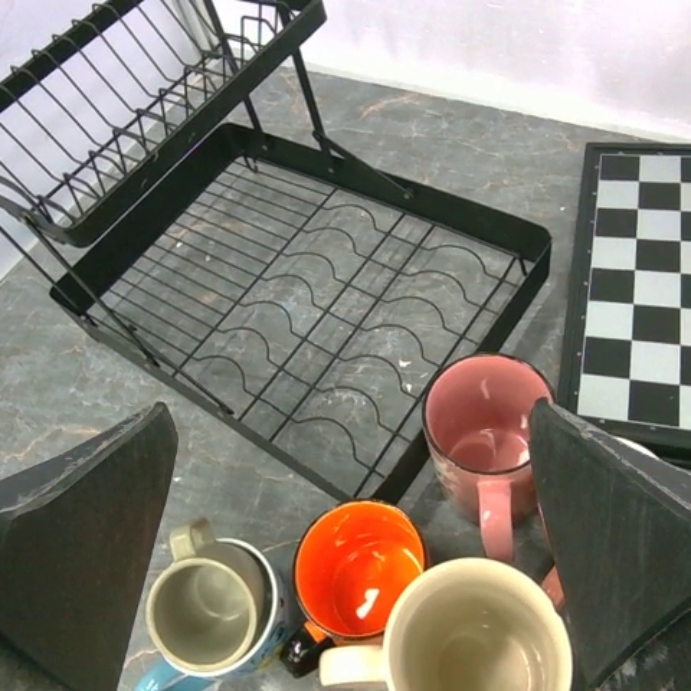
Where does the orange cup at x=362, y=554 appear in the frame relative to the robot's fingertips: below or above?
Below
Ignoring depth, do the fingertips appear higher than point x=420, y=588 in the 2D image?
Yes
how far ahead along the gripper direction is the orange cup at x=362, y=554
About 3.4 inches
